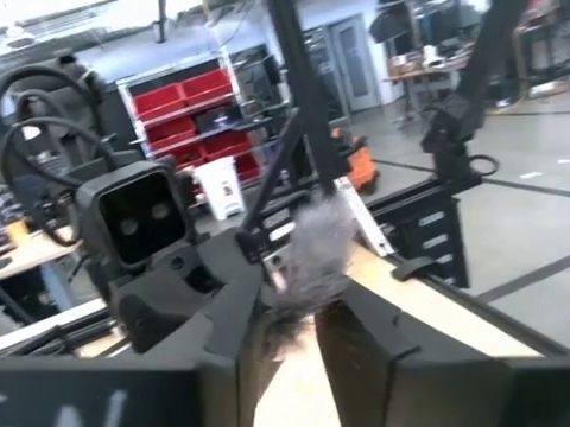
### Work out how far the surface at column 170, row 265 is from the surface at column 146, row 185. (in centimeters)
5

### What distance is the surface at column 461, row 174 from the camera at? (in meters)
0.72

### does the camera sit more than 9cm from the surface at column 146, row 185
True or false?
True

